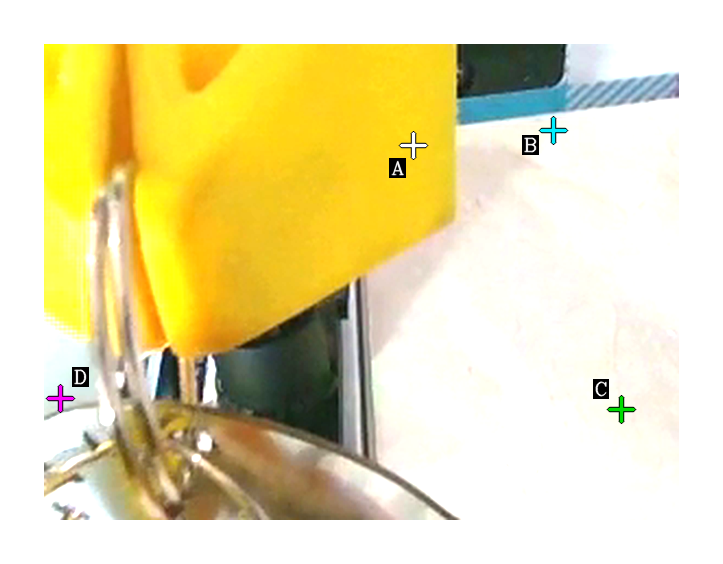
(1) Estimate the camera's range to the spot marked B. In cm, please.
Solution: I'd say 65.5 cm.
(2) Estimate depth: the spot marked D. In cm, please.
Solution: It's roughly 50.0 cm from the lens.
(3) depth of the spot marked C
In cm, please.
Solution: The depth is 45.4 cm.
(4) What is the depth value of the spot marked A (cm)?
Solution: About 6.8 cm.
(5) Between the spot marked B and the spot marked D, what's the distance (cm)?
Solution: Best guess: 40.1 cm.
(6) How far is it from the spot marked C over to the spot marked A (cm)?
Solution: I'd say 41.5 cm.
